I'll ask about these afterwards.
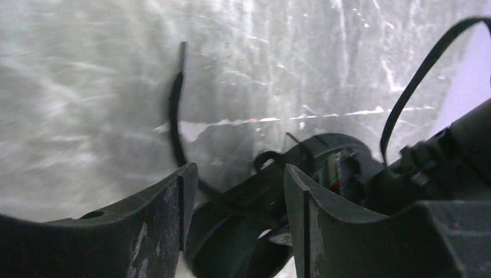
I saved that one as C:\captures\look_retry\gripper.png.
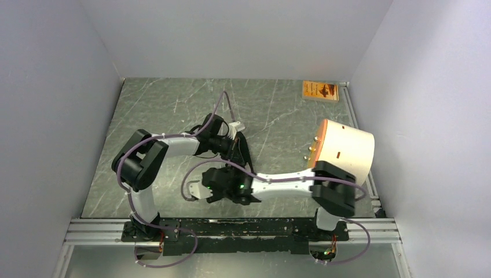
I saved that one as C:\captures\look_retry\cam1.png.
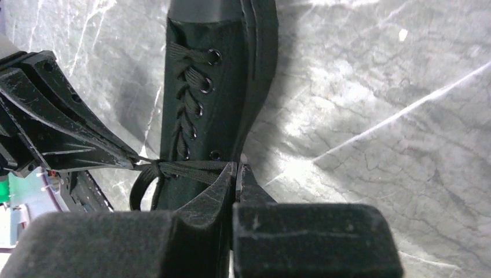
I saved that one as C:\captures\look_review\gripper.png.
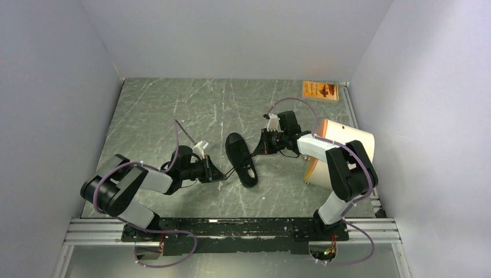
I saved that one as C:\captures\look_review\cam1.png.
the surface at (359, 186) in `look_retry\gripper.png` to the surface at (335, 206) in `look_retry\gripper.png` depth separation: 9 centimetres
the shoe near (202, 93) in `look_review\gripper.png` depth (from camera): 15 centimetres
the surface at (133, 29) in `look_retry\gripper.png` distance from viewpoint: 14 centimetres
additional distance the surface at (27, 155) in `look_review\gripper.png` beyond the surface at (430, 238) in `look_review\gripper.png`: 10 centimetres
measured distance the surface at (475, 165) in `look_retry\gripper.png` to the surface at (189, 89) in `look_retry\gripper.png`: 17 centimetres
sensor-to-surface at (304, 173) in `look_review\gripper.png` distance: 17 centimetres
